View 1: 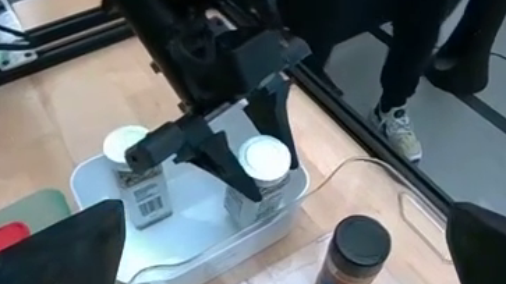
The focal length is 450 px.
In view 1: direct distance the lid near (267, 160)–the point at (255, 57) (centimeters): 10.9
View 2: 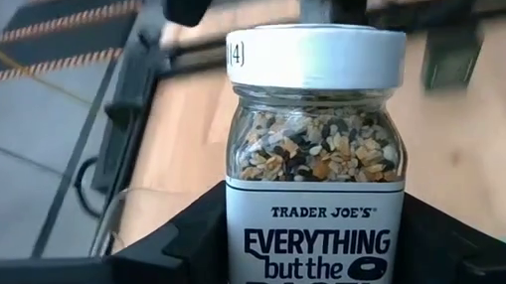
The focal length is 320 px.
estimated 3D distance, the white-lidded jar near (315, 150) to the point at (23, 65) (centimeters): 322.2
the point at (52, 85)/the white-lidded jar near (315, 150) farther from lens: point at (52, 85)
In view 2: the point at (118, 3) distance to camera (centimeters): 269.7
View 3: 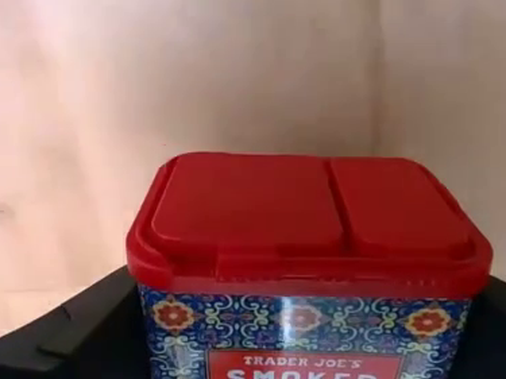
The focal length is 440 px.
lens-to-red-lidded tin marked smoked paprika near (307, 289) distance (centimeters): 7.1
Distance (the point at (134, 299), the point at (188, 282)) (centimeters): 1.3
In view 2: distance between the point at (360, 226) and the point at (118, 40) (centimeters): 264.8
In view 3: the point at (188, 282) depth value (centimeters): 7.1
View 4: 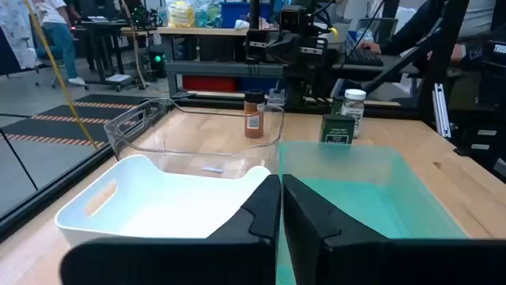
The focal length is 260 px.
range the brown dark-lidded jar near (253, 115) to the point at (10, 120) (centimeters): 359.1
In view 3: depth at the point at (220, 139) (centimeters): 13.9
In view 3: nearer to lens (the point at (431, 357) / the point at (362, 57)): point at (431, 357)
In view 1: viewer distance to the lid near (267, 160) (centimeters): 39.8
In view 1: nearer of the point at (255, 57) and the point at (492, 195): point at (255, 57)
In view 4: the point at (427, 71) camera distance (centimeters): 67.3
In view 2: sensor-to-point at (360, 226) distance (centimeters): 7.1
